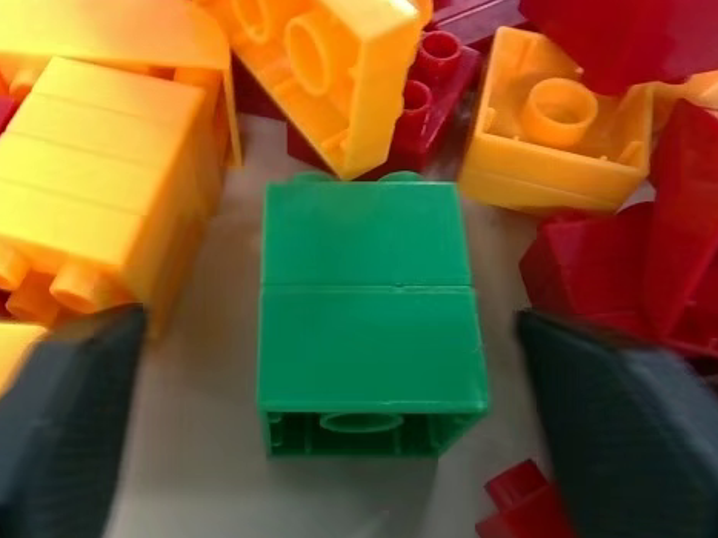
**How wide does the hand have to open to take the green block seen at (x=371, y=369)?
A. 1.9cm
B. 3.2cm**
B

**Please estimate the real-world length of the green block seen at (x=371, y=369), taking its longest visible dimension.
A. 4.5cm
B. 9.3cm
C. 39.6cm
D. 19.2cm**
A

